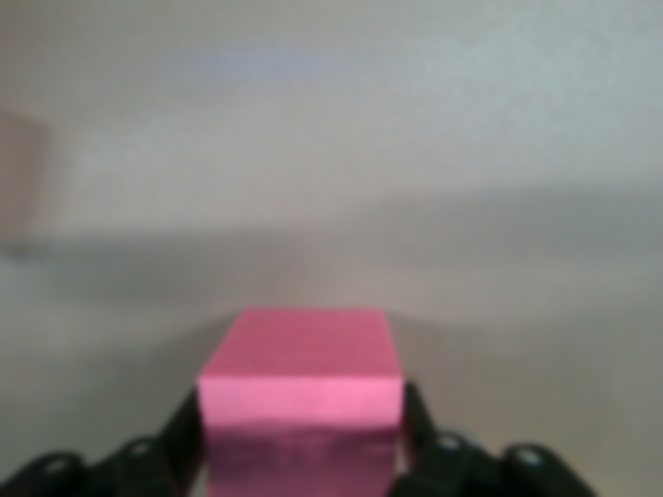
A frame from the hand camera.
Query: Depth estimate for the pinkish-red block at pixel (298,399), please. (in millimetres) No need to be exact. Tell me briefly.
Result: Around 117 mm.
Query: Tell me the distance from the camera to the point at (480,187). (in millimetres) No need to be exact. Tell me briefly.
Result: About 163 mm.
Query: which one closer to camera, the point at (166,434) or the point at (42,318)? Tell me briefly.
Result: Closer: the point at (166,434)
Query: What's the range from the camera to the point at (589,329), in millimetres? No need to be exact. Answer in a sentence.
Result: The depth is 174 mm.
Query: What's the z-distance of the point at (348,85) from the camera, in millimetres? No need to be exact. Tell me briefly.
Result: Looks like 156 mm.
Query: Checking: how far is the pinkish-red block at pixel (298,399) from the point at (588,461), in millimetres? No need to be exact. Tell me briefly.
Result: Estimated: 157 mm.
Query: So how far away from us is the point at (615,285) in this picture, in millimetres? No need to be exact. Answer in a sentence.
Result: The point at (615,285) sits about 170 mm away.
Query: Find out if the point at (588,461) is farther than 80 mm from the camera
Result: yes
